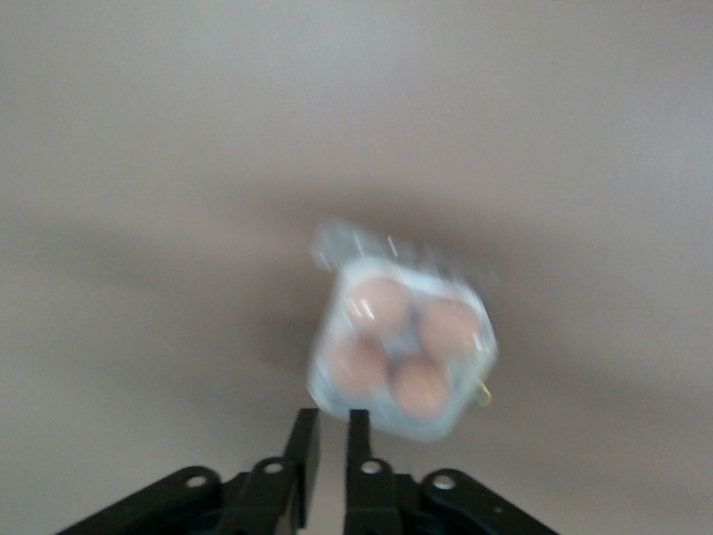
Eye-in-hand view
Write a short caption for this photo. Gripper near a pack of eggs
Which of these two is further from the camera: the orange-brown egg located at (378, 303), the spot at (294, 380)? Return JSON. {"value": "spot at (294, 380)"}
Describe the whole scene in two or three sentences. A clear plastic pack holding four brown eggs sits against a plain greyish-beige surface, with soft shadows around it. The black jaws of a gripper reach in from the bottom edge. The picture is blurry, especially around the pack.
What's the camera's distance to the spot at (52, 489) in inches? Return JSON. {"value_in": 15.0}
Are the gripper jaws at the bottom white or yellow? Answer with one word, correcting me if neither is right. Black
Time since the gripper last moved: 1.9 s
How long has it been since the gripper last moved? It has been 1.9 seconds since the gripper last moved.
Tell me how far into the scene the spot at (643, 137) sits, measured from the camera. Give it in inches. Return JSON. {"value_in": 11.2}
